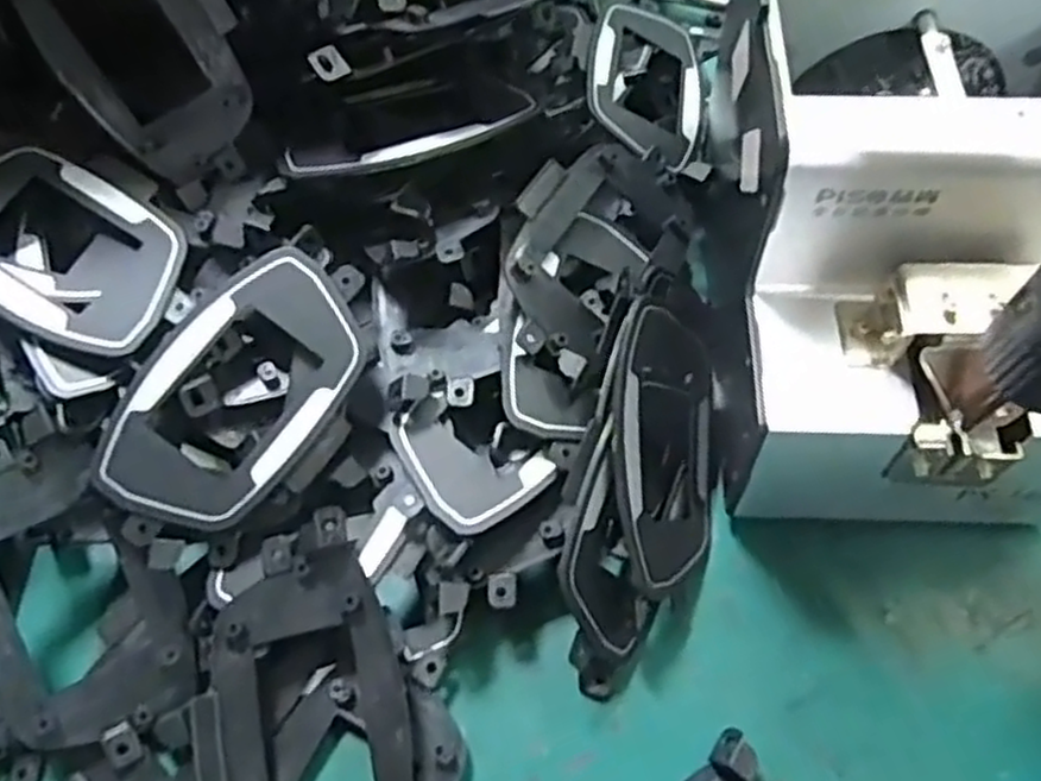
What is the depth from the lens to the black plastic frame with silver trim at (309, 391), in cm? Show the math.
Edge pixels: (325, 273), (131, 513)
Actual span parallel to the image plane: about 10.9 cm
Span in the image = sqrt((325 - 131)^2 + (513 - 273)^2) = 309 px
Focal length: about 880 px
Distance = focal length * actual span / span in the image = 880 * 10.9 / 309 = 31.0 cm
